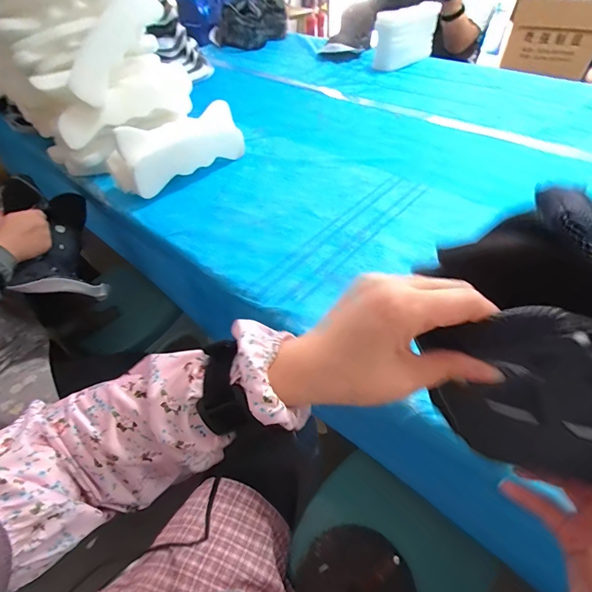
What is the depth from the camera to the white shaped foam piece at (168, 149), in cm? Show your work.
Opposite edges: (109, 173), (232, 117)
Real span across the line of sight ≈ 28.9 cm
Span in the image = √((232 − 109)² + (173 − 117)²) = 135 px
Focal length ≈ 380 px
Depth = focal length × real span / span in the image = 380 × 28.9 / 135 = 81.3 cm
